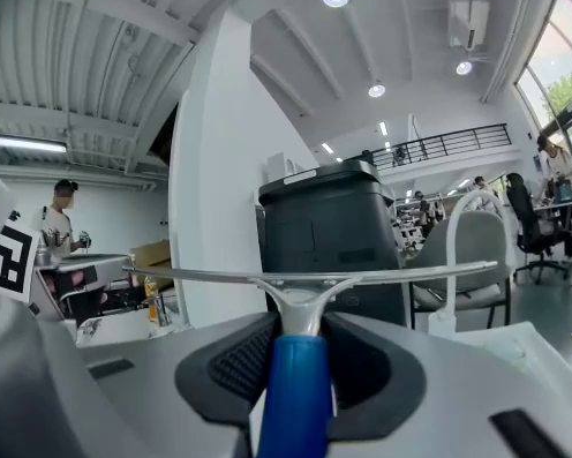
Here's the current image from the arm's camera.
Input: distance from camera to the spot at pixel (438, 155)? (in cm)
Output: 404
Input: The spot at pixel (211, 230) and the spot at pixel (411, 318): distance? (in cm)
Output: 88
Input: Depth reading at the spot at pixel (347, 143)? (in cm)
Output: 570
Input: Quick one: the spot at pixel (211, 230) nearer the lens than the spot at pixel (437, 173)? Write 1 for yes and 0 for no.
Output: 1
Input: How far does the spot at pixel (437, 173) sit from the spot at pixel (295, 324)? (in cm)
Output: 623
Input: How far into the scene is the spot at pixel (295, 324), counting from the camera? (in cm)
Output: 9
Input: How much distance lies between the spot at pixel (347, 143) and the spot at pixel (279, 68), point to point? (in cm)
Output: 338
